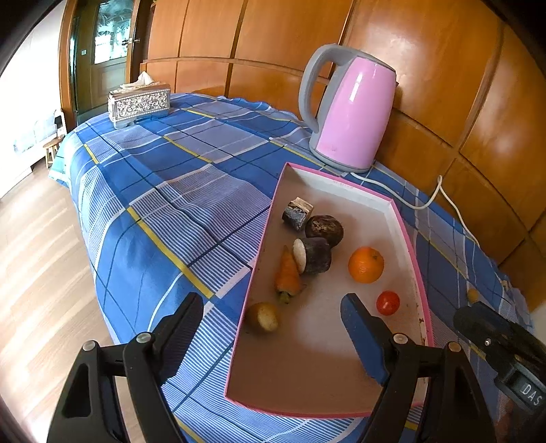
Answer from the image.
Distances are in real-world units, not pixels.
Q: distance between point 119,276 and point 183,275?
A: 0.095 meters.
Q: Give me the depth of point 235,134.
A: 0.411 meters.
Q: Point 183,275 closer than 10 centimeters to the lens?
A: No.
